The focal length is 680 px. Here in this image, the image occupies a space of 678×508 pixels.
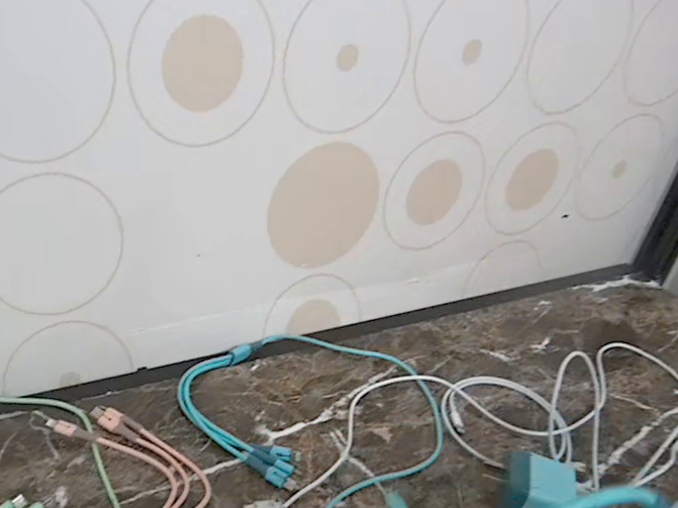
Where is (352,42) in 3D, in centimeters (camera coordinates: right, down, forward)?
(0.5, -13.6, 52.8)

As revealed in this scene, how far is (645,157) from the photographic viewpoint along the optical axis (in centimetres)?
75.7

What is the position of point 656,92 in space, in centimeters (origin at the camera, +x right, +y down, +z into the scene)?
(29.2, -13.2, 71.6)

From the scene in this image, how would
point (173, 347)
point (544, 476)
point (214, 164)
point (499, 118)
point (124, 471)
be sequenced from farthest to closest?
point (499, 118)
point (173, 347)
point (214, 164)
point (544, 476)
point (124, 471)

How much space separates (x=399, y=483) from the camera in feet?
1.545

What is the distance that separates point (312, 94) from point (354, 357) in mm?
199

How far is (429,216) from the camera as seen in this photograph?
2.140 ft

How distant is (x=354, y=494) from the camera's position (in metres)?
0.454

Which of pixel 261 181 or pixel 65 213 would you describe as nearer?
pixel 65 213

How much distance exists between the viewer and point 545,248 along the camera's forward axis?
0.753 meters

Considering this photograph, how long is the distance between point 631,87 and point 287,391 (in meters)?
0.421

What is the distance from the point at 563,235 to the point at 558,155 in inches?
3.80

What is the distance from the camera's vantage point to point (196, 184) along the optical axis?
515 millimetres

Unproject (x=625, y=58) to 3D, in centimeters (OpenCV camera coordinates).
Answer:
(24.7, -15.2, 67.3)

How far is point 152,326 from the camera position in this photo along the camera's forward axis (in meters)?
0.548

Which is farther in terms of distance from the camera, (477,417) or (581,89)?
(581,89)

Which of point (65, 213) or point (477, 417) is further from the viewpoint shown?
point (477, 417)

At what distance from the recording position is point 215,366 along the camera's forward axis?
0.543 meters

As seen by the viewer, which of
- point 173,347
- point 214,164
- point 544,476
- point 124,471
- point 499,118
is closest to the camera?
point 124,471

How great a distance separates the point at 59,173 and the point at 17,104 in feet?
0.163

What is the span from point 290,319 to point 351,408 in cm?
12.6

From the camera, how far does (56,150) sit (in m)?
0.450

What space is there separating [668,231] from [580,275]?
0.109m
